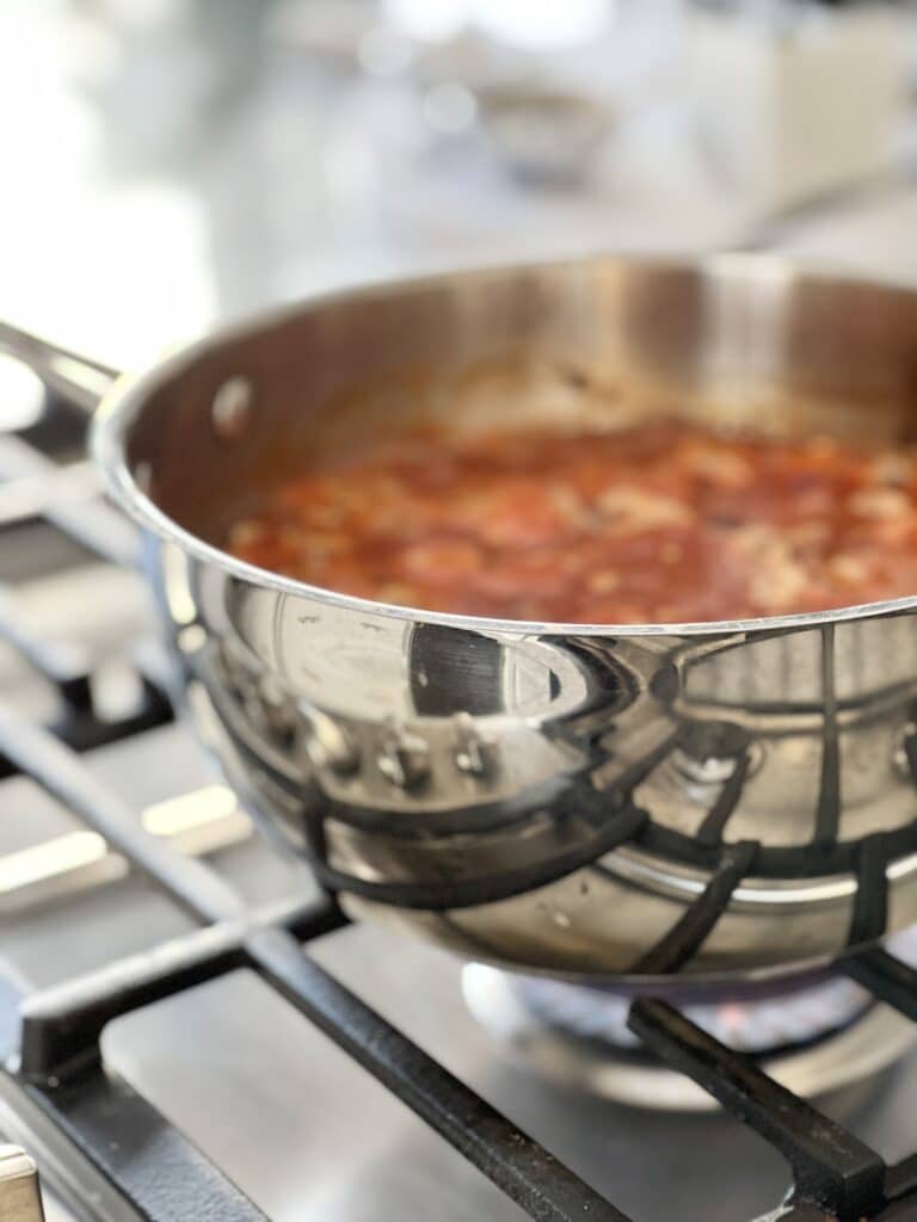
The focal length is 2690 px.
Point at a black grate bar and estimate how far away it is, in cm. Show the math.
Pixel: (143, 983)
Endpoints: (20, 1045), (332, 901)
Size in the image = √((332 − 20)² + (1045 − 901)²) = 344 px
Physical size ≈ 10.0 cm
Depth = focal length × physical size ÷ size in the image = 2690 × 10.0 ÷ 344 = 78.2 cm
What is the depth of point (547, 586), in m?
0.880
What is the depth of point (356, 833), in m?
0.757
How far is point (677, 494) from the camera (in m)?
0.942
